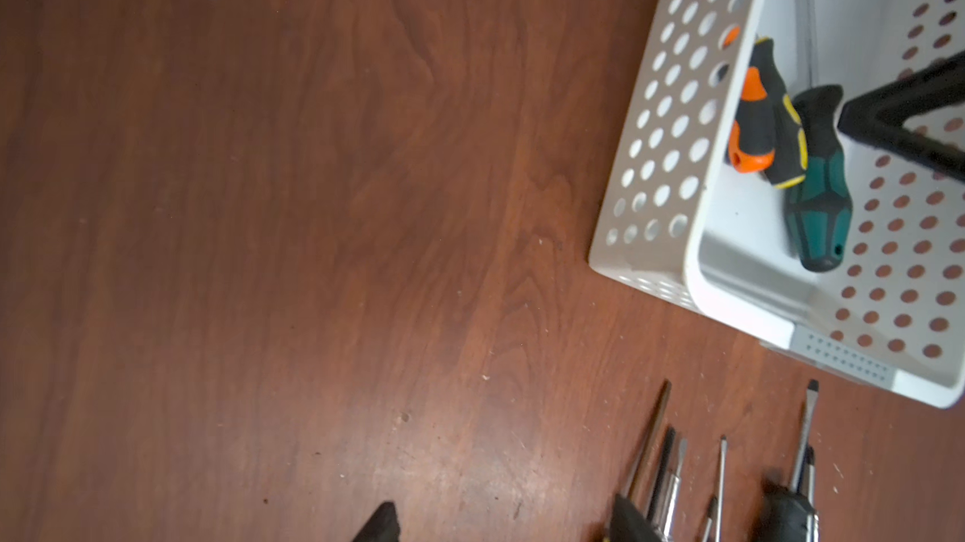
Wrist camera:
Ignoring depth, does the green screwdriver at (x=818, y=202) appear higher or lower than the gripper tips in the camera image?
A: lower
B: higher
B: higher
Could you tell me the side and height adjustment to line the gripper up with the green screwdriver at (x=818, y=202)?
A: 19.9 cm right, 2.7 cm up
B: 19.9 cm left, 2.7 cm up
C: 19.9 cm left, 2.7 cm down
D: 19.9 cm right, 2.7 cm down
A: 19.9 cm right, 2.7 cm up
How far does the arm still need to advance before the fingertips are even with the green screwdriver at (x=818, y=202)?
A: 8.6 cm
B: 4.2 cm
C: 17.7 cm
C: 17.7 cm
